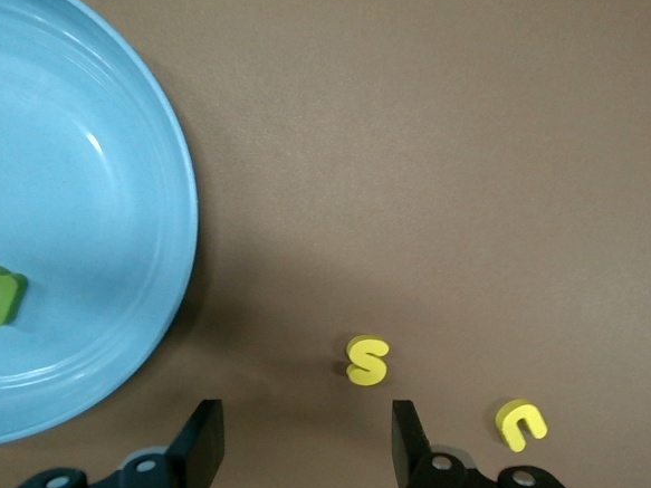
Quick one: depth of the spot at x=42, y=249 (centimetres)?

19.6 centimeters.

Which sits in front relative to the camera, the spot at x=592, y=394 or the spot at x=204, y=92?

The spot at x=204, y=92.

What depth would a depth sensor at the camera report for the spot at x=26, y=443 (centimetres)?

20.8 centimeters.

